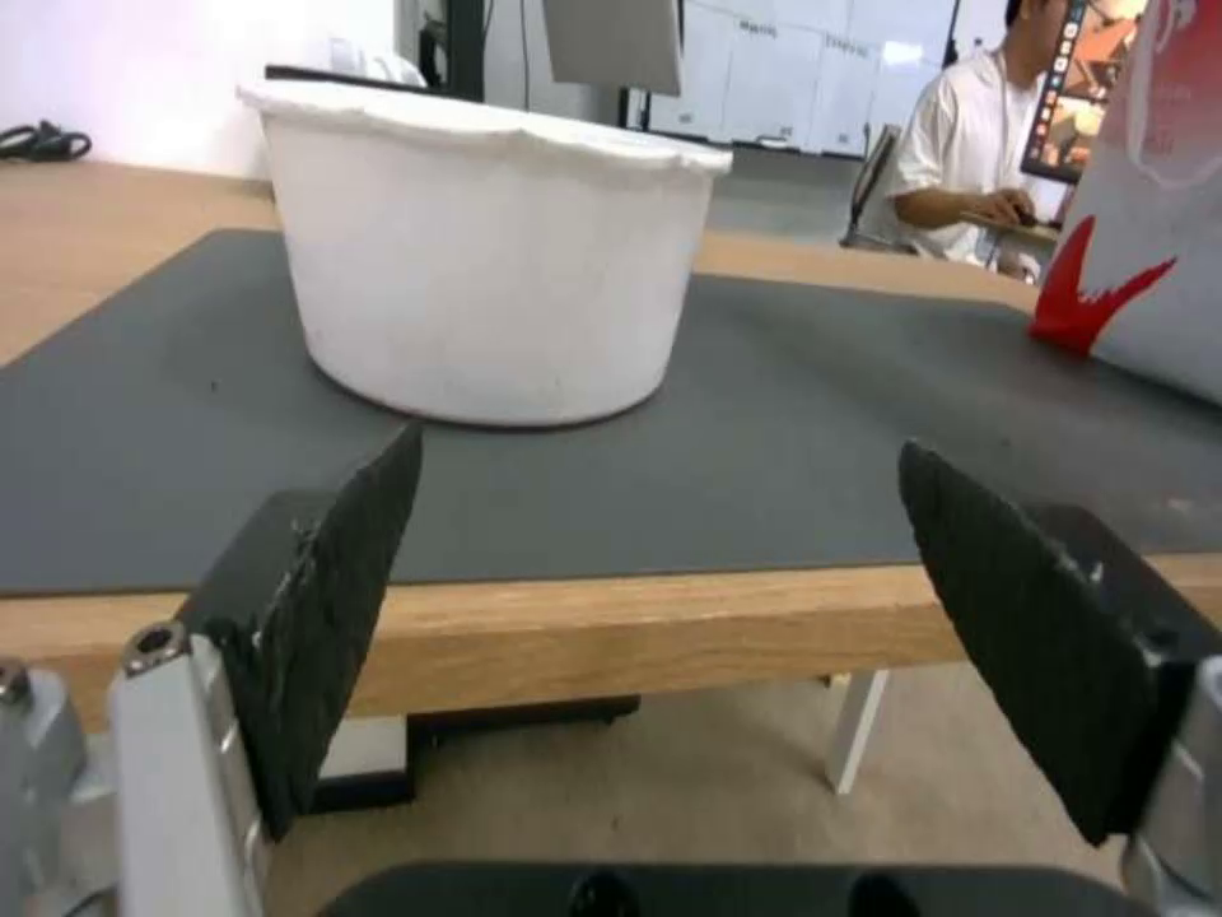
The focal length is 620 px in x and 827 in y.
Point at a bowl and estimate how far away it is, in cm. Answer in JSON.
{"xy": [491, 275], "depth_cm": 26.2}
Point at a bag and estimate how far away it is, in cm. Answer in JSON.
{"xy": [1144, 255], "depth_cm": 48.0}
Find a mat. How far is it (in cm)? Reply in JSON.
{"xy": [764, 433], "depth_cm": 34.8}
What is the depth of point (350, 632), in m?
0.102
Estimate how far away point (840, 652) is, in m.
0.244
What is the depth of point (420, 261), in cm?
25.6
